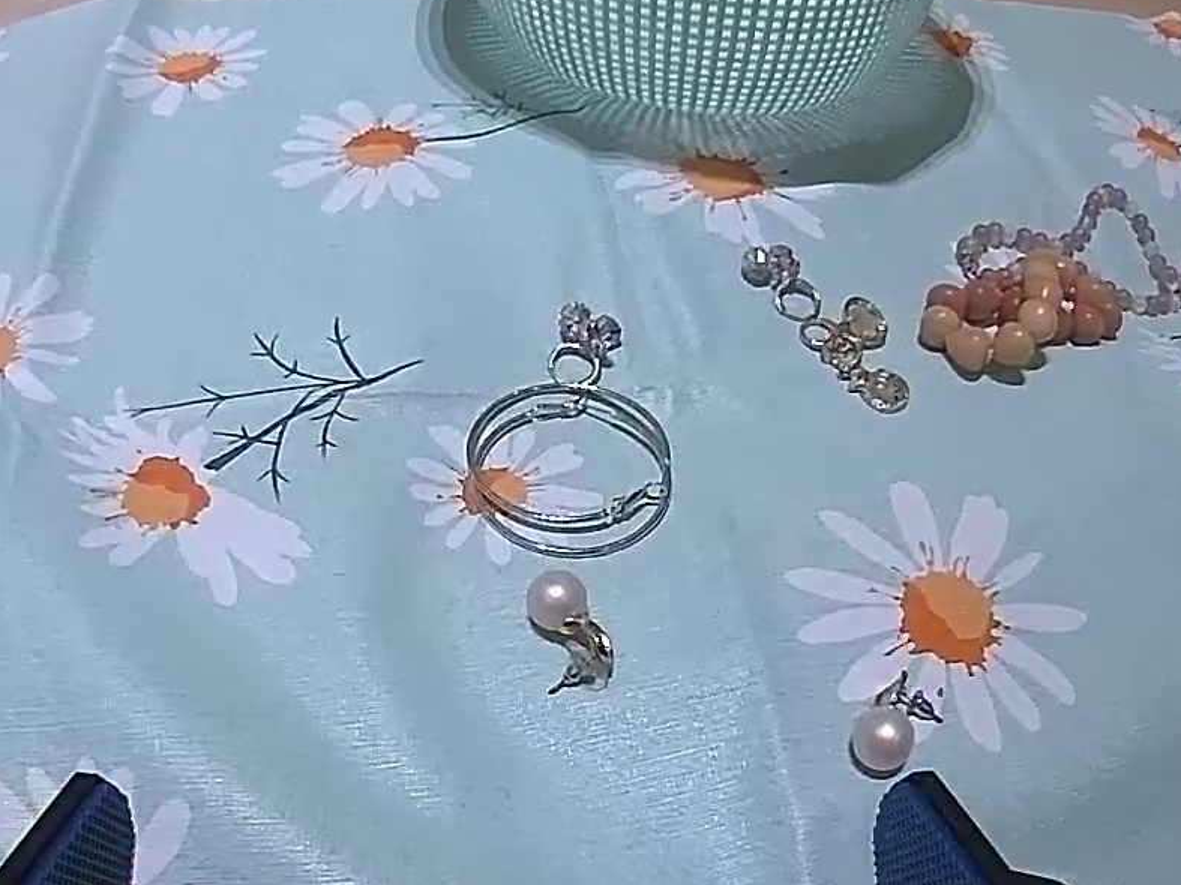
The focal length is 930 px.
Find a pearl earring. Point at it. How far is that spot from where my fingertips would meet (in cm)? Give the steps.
Where the fingertips would meet: at (496, 763), depth ≈ 13.1 cm
Pearl earring: at (555, 597), depth ≈ 17.9 cm
Ahead = object depth - fingertip depth = 17.9 - 13.1 = 4.8 cm
Right of the fingertips ≈ 1.1 cm
Down from the fingertips ≈ -2.0 cm
Straight-line distance = √(ahead² + right² + down²) = √(4.8² + 1.1² + (-2.0)²) = 5.3 cm
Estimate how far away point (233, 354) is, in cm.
22.4
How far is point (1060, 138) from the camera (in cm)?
27.9
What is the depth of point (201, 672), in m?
0.174
